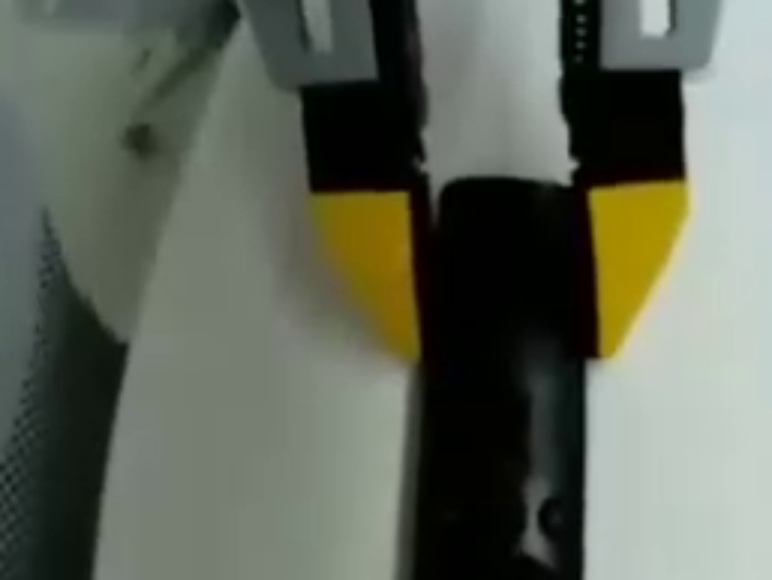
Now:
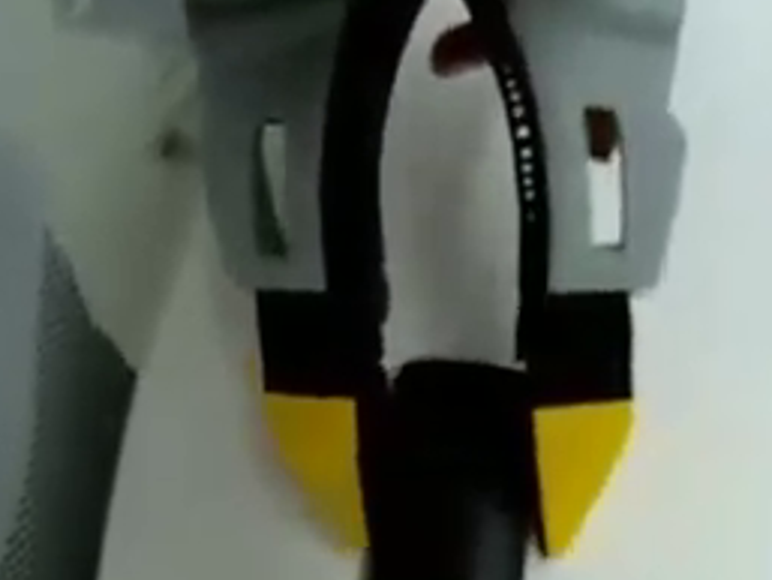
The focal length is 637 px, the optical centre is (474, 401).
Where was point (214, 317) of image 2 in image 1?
[240, 174]
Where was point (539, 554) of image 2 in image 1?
[593, 354]
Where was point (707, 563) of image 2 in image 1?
[762, 373]
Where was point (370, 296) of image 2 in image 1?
[413, 95]
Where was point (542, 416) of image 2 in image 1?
[597, 196]
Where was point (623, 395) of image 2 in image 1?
[677, 176]
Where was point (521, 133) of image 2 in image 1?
out of view
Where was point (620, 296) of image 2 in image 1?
[672, 75]
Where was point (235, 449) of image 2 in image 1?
[266, 296]
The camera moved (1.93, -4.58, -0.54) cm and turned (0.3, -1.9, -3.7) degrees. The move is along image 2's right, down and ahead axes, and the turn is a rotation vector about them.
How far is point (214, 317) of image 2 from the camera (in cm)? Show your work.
Same point in image 1: (240, 174)
Lens distortion: too large to triangulate
Depth by eye ≈ 18.7 cm
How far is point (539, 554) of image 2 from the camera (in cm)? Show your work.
Same point in image 1: (593, 354)
Lens distortion: small
Corrected for the turn = (593, 354) rotated by (-0.3, 1.9, 3.7) degrees = (618, 366)
Parallax in y = 366 − 554 = -188 px
Pixels from centre = 366 − 401 = -35 px
Depth = (focal length × move down − pixels from centre × move ahead) / parallax = (637 × (-4.58) − (-35) × (-0.54)) / (-188) = (-2917.46 − 18.9) / (-188) = -2936.36 / (-188) = 15.6 cm
